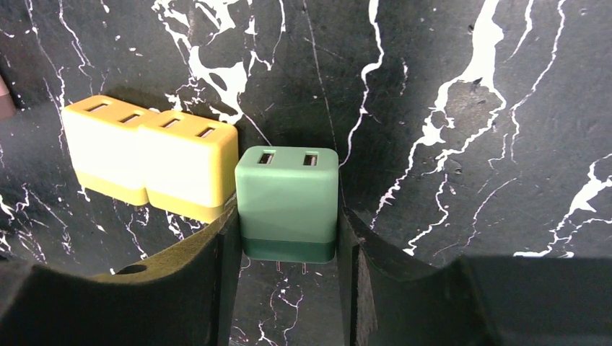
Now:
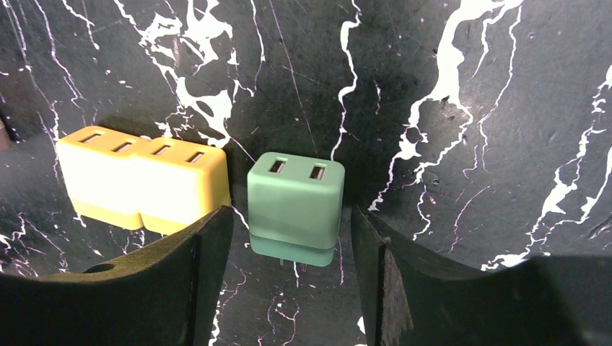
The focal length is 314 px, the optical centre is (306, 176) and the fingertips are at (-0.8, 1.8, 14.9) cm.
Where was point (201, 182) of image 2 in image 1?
[212, 159]
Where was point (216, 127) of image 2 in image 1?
[228, 102]
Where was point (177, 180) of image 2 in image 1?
[186, 155]
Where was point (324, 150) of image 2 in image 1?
[341, 131]
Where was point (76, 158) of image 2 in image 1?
[82, 128]
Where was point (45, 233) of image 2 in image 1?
[48, 205]
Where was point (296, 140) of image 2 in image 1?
[312, 120]
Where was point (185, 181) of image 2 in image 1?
[195, 156]
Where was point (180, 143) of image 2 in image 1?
[190, 118]
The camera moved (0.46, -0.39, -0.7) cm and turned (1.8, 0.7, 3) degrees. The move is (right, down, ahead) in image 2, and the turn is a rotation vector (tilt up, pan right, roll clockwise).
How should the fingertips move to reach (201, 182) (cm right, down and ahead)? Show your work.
Same point in image 1: (212, 159)
Lens distortion: small
Corrected for the turn = (212, 159) rotated by (-1.8, -0.7, -3) degrees = (207, 174)
Parallax in y = 174 - 182 = -8 px, too small to triangulate
Depth ~ 14.0 cm
Right of the camera = (x - centre x) * depth / focal length = (201 - 306) * 14.0 / 314 = -4.7 cm
Down from the camera = (y - centre y) * depth / focal length = (182 - 176) * 14.0 / 314 = 0.3 cm
Offset = (right, down, depth) - fingertips = (-4.7, 0.3, 14.0) - (-0.8, 1.8, 14.9) = (-3.9, -1.5, -0.9) cm
Would the fingertips close on that exact spot? maybe
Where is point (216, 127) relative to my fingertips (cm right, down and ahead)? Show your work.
Same point in image 1: (228, 102)
Lens distortion: small
Corrected for the turn = (228, 102) rotated by (-1.8, -0.7, -3) degrees = (221, 116)
Parallax in y = 116 - 127 = -11 px
Pixels from centre = 116 - 176 = -60 px
Depth = (focal length * move down - pixels from centre * move ahead) / parallax = (314 * (-0.39) - (-60) * (-0.7)) / (-11) = (-122.46 - 42) / (-11) = -164.46 / (-11) = 15.0 cm
Right of the camera = (x - centre x) * depth / focal length = (216 - 306) * 15.0 / 314 = -4.3 cm
Down from the camera = (y - centre y) * depth / focal length = (127 - 176) * 15.0 / 314 = -2.3 cm
Offset = (right, down, depth) - fingertips = (-4.3, -2.3, 15.0) - (-0.8, 1.8, 14.9) = (-3.5, -4.1, 0.1) cm
Would the fingertips close on that exact spot? no
